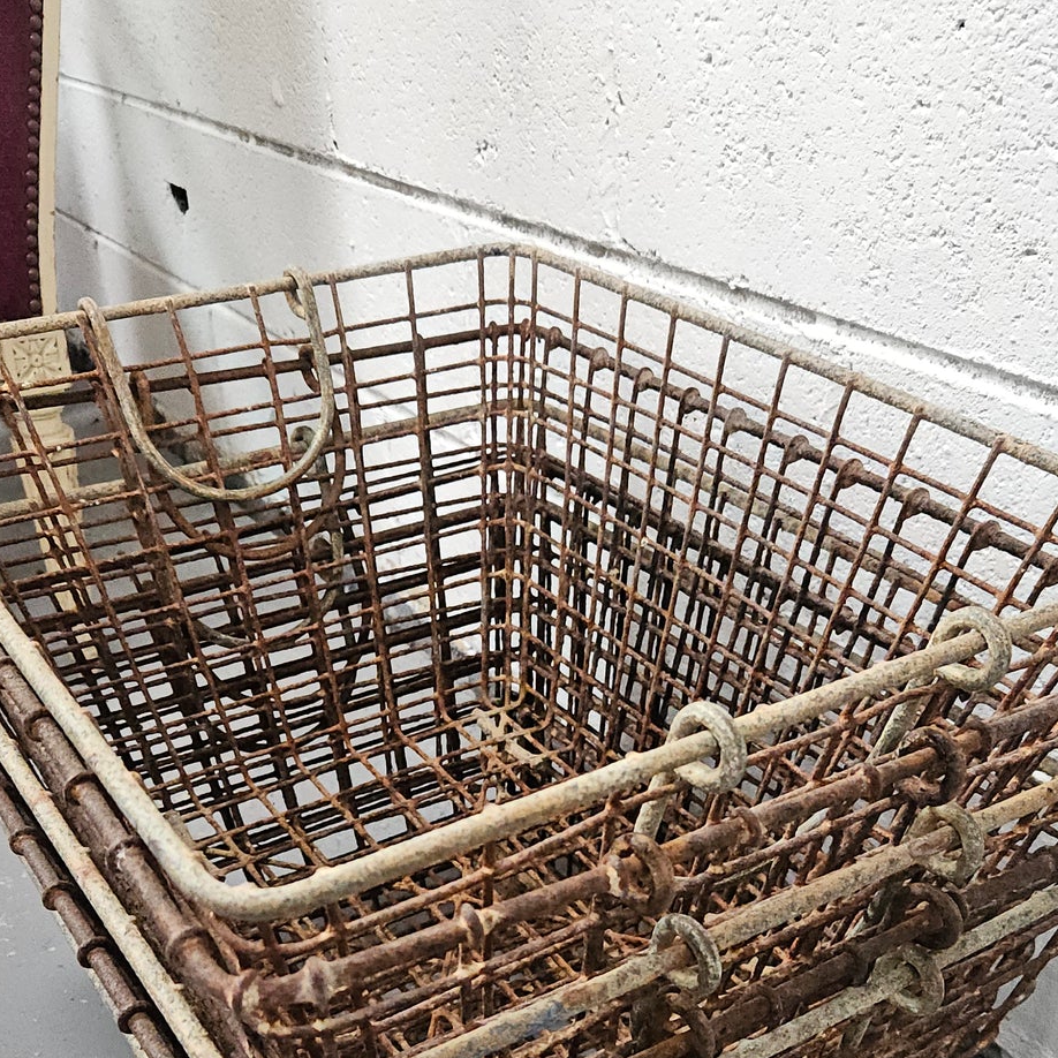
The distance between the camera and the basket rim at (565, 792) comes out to 0.562 meters.
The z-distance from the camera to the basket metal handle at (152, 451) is 0.891 meters.
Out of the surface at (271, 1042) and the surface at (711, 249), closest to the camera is the surface at (271, 1042).
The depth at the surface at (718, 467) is 0.883 meters.
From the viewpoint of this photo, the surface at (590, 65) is 0.983 meters away.
